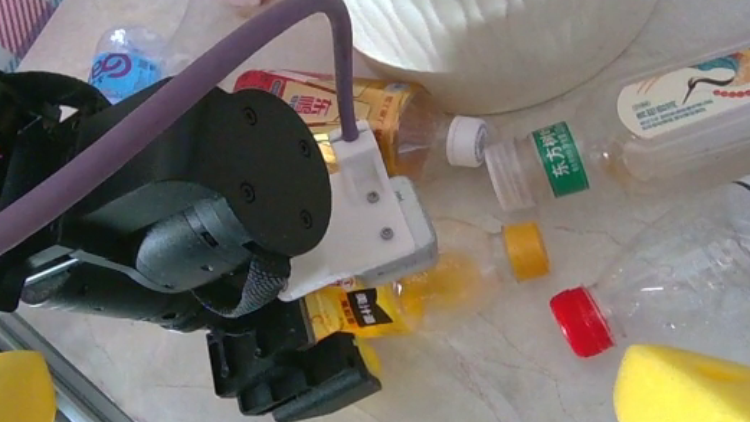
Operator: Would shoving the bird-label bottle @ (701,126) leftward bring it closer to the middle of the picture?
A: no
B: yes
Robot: B
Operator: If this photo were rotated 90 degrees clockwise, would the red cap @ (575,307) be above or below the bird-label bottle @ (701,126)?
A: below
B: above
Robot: B
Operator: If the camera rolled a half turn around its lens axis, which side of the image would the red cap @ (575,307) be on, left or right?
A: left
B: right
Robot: A
